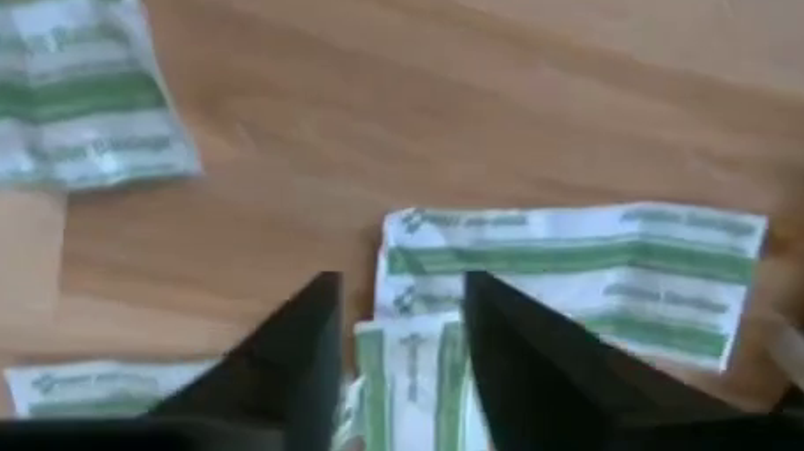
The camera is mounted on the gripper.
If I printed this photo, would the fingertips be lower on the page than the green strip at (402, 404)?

No.

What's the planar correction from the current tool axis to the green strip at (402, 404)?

Right 0.3 cm / down 4.8 cm.

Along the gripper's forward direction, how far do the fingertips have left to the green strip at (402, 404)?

2.6 cm.

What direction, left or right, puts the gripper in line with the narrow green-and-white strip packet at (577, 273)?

Right.

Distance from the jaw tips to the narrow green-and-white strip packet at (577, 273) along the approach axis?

2.6 cm.

